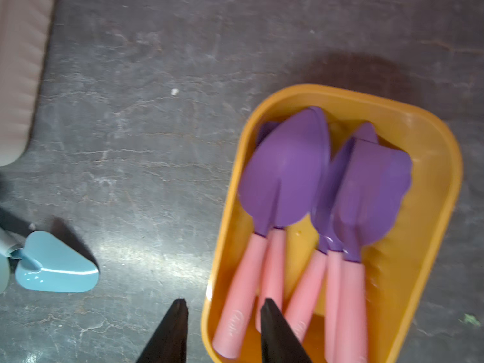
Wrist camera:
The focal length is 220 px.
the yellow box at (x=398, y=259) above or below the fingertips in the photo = Above.
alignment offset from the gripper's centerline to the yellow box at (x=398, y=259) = 157 mm to the right, then 52 mm down.
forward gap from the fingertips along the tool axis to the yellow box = 86 mm.
